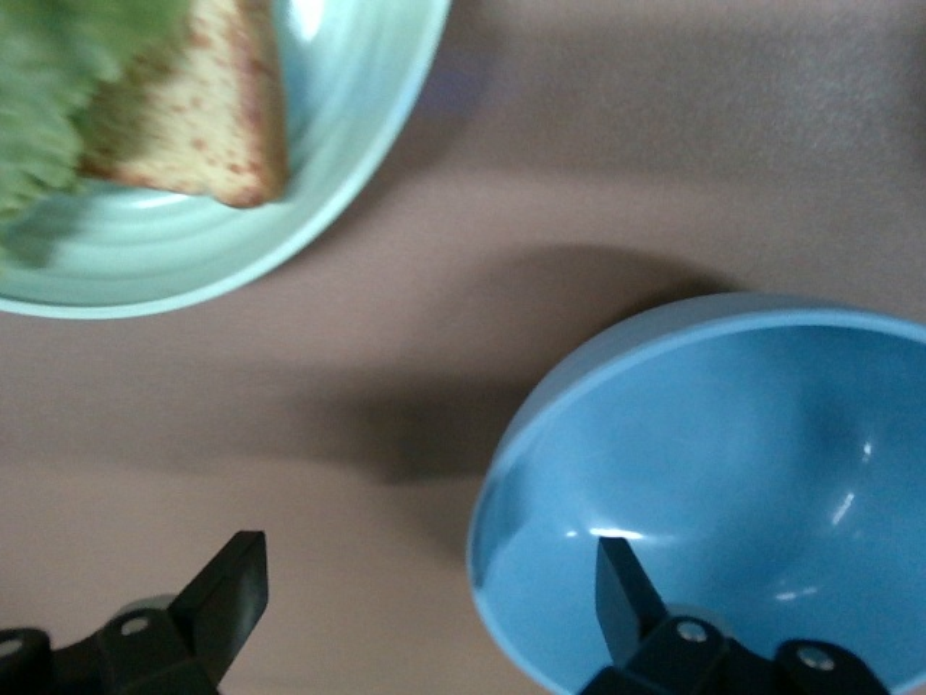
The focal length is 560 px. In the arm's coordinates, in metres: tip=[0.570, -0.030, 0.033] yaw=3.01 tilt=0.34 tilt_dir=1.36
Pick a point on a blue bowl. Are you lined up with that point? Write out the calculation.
Blue bowl: pixel (734, 433)
Going straight down, the gripper lands at: (441, 485)
Gap right in the image: about 0.095 m
Gap up in the image: about 0.026 m
Image right, in the arm's axes = (cos(yaw), sin(yaw)) = (cos(3.01), sin(3.01)) = (-0.991, 0.131)
Image up, in the arm's axes = (-sin(yaw), cos(yaw)) = (-0.131, -0.991)
Move = gap right * image right + gap up * image up = 0.095 * (-0.991, 0.131) + 0.026 * (-0.131, -0.991) = (-0.098, -0.013) m
Target = tip + move = (0.570, -0.030) + (-0.098, -0.013) = (0.472, -0.043) m
Distance to move = sqrt((-0.098)^2 + (-0.013)^2) = 0.099 m
Lined up (within 0.02 m)? 0.099 >= 0.02, so no
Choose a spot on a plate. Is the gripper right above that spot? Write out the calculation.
Plate: pixel (113, 252)
Going straight down, the gripper lands at: (441, 485)
Gap right in the image: about -0.084 m
Gap up in the image: about 0.090 m
Image right, in the arm's axes = (cos(yaw), sin(yaw)) = (cos(3.01), sin(3.01)) = (-0.991, 0.131)
Image up, in the arm's axes = (-sin(yaw), cos(yaw)) = (-0.131, -0.991)
Move = gap right * image right + gap up * image up = -0.084 * (-0.991, 0.131) + 0.090 * (-0.131, -0.991) = (0.071, -0.100) m
Target = tip + move = (0.570, -0.030) + (0.071, -0.100) = (0.641, -0.130) m
Distance to move = sqrt(0.071^2 + (-0.100)^2) = 0.123 m
Lined up (within 0.02 m)? 0.123 >= 0.02, so no
